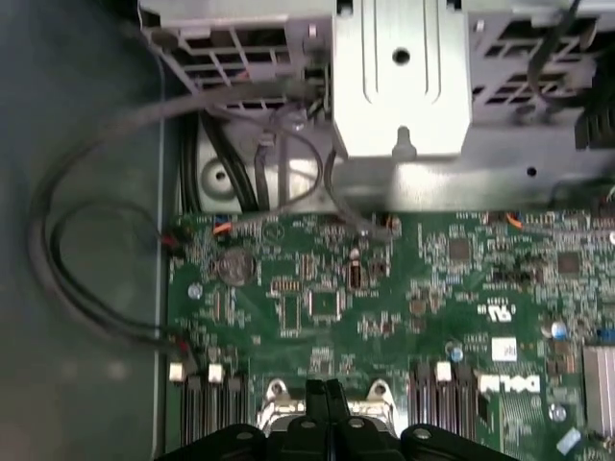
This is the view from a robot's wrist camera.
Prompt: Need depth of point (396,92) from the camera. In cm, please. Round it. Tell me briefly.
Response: Point (396,92) sits 13 cm from the camera.

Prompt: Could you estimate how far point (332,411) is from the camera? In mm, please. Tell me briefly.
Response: Seen from the camera, point (332,411) lies at a depth of 126 mm.

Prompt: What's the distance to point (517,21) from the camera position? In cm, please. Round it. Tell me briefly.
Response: The estimated depth of point (517,21) from the camera is 14 cm.

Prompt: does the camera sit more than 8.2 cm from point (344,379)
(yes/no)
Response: Yes

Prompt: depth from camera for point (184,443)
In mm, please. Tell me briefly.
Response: From the lens, point (184,443) is about 205 mm away.

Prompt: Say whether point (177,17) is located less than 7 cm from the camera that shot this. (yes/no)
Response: No

